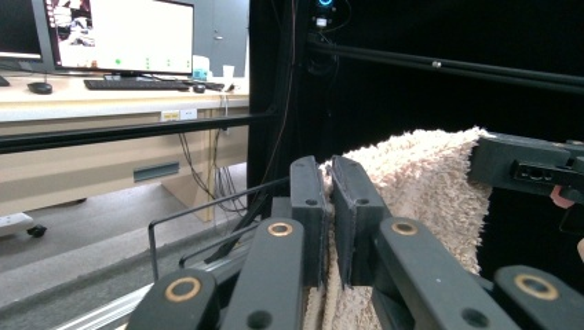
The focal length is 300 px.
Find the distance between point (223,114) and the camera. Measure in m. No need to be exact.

1.53 m.

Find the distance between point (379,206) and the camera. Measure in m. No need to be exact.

0.08 m.

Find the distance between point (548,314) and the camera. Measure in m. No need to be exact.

0.05 m.

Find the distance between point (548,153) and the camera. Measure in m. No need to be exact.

0.14 m.

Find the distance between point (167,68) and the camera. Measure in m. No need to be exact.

1.58 m.

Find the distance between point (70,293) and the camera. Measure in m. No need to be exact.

1.17 m.

